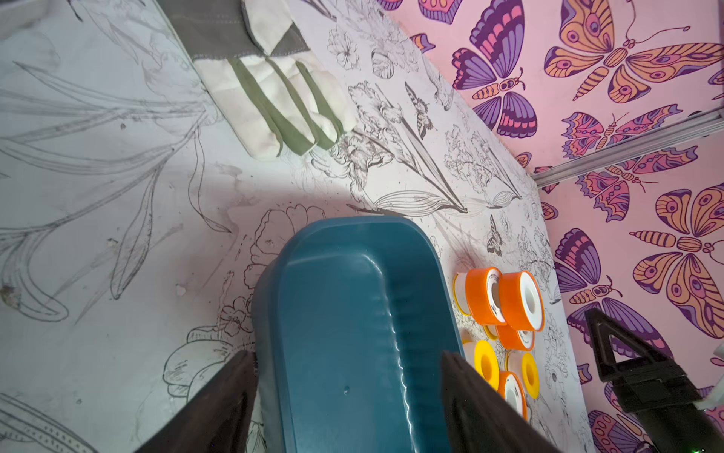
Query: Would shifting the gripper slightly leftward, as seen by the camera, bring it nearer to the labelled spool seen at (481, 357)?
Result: no
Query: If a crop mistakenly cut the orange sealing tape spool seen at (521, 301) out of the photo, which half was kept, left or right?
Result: left
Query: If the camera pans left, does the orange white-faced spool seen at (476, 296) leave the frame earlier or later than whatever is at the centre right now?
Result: earlier
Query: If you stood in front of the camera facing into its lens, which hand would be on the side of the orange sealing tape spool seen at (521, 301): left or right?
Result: left
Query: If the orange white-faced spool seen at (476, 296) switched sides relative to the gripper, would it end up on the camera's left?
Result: yes
